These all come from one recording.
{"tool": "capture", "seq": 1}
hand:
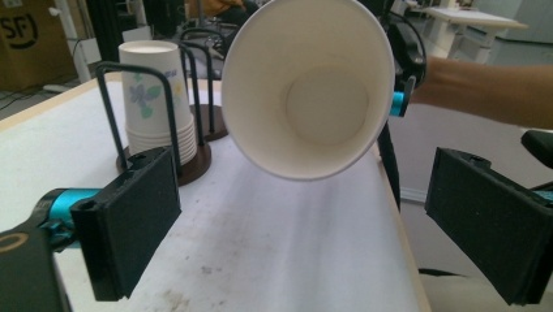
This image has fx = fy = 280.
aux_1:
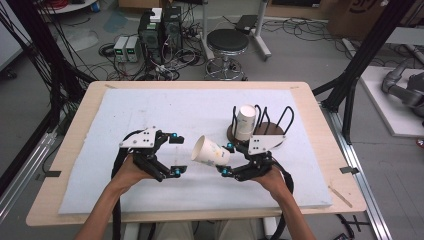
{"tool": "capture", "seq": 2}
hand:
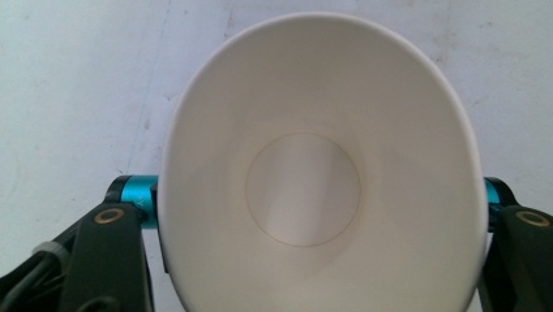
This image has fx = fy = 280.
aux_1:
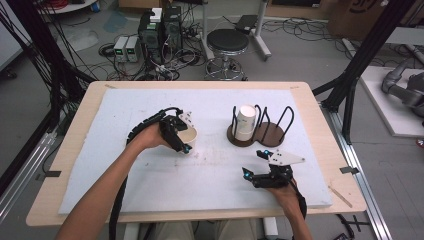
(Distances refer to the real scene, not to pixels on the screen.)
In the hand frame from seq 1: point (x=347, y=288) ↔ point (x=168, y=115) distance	0.217 m
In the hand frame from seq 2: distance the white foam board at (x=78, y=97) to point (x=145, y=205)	0.123 m
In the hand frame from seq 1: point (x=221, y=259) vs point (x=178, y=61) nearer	point (x=221, y=259)
